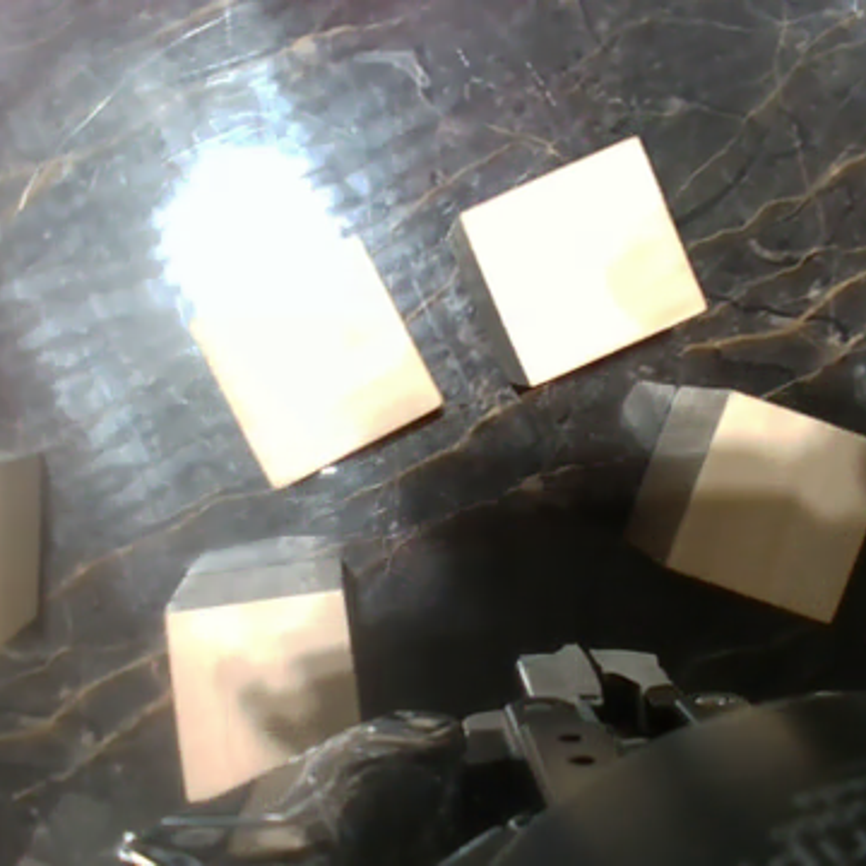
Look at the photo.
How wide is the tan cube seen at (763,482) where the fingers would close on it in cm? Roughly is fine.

Something like 6 centimetres.

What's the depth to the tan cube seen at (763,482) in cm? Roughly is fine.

Looks like 29 centimetres.

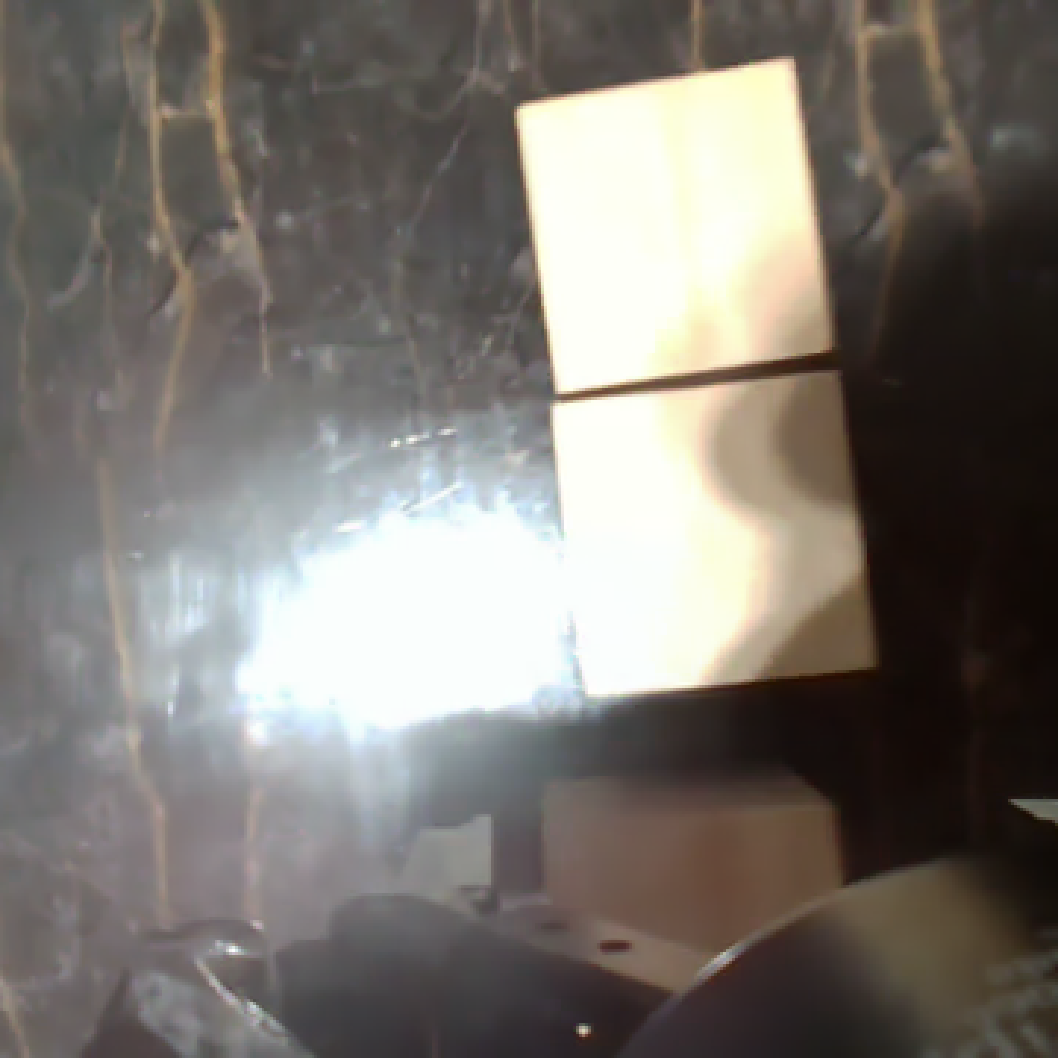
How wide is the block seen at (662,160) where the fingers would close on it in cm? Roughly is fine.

Something like 5 centimetres.

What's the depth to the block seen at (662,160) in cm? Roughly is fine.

Looks like 23 centimetres.

